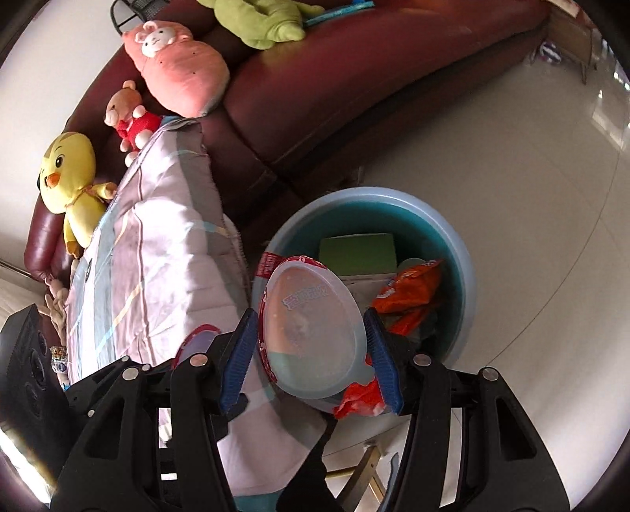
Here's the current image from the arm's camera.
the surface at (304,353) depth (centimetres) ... 11
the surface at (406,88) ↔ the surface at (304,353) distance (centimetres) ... 64
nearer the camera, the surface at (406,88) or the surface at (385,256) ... surface at (385,256)
